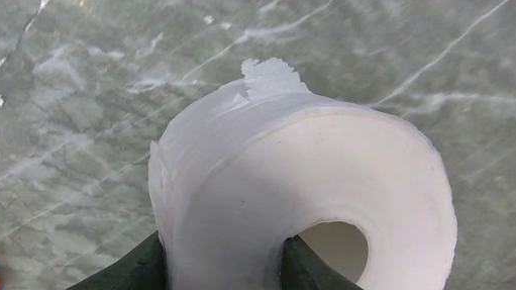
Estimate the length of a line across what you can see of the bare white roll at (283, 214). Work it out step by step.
True span ≈ 10.1 cm
Edge pixels: (168, 275), (428, 140)
Apparent span = √((428 - 168)² + (275 - 140)²) = 293 px
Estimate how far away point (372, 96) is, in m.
0.271
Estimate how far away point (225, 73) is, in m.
0.237
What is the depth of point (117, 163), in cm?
23.4
